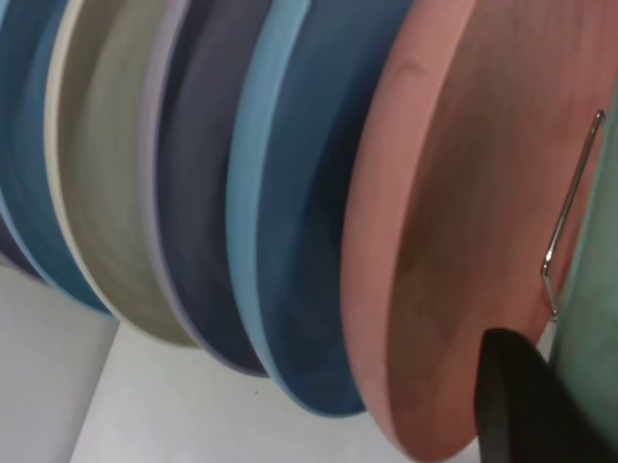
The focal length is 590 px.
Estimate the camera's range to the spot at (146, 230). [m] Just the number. 0.185
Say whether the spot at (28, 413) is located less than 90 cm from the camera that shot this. Yes.
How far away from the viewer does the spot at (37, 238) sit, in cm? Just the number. 23.1
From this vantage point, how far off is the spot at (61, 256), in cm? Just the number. 24.0
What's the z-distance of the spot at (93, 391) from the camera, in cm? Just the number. 42.8
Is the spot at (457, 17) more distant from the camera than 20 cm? No.
